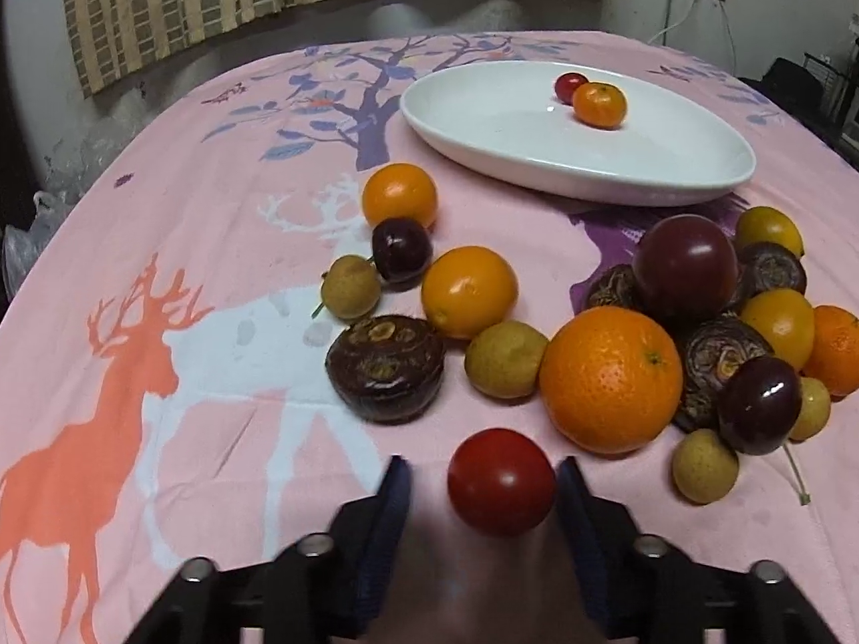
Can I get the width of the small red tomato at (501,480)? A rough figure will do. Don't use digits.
Three centimetres

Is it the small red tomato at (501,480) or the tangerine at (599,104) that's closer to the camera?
The small red tomato

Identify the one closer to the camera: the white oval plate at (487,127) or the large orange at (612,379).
The large orange

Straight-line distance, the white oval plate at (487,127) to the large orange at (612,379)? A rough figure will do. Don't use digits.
Twenty-four centimetres

